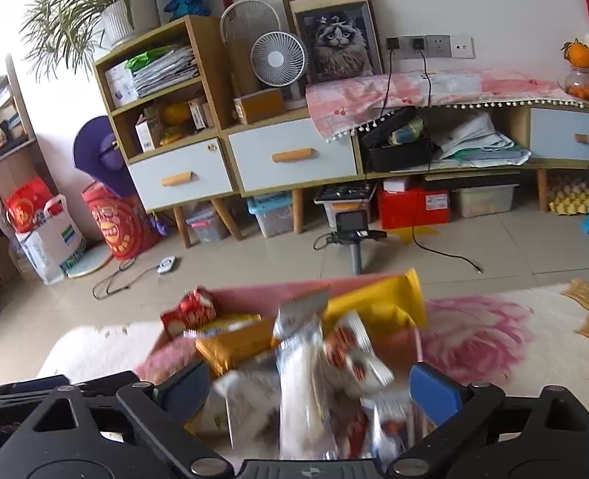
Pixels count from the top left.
How far is the point at [315, 270] away from the point at [34, 354]? Measure in centimetres. Roughly is fine. Spell it out.
one hundred twelve centimetres
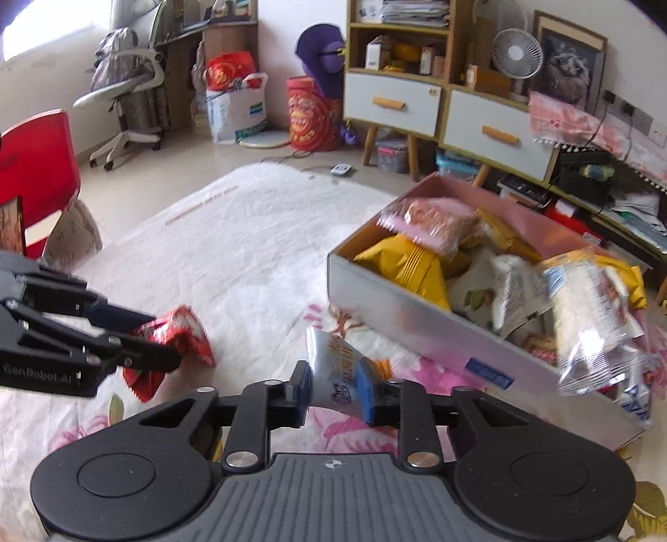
How far is the point at [314, 106] away from the point at [389, 440]? Measure in centimetres. Roughly is fine. Spell it out.
one hundred thirty-five centimetres
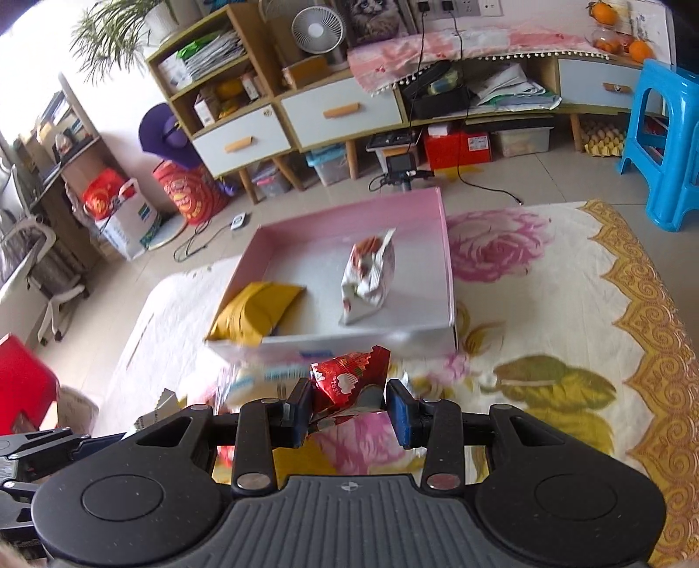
How far is the point at [320, 280] away from the point at [104, 366]? Measure in centimetres. Roughly is fine. Spell it out.
one hundred twenty-three centimetres
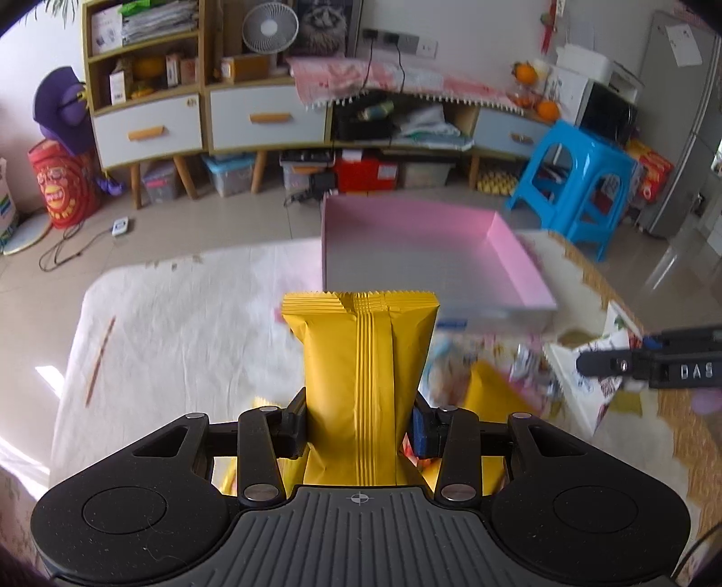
How far is the point at [631, 202] away from the point at [158, 345]? Measure in centimetres. Roughly is fine. Spell it out.
two hundred fifteen centimetres
